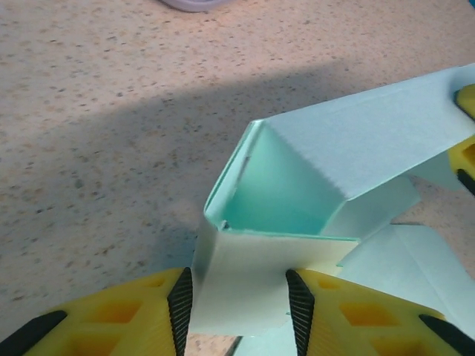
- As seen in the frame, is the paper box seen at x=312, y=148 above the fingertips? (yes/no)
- Yes.
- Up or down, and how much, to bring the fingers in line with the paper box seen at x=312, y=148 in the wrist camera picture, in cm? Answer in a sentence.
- Nudge it 3.9 cm up.
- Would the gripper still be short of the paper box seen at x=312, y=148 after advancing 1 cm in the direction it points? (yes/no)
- Yes.
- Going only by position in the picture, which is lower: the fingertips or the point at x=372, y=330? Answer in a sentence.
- The point at x=372, y=330 is lower in the picture.
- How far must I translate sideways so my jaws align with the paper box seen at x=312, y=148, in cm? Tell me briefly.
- Best guess: 2.2 cm right.
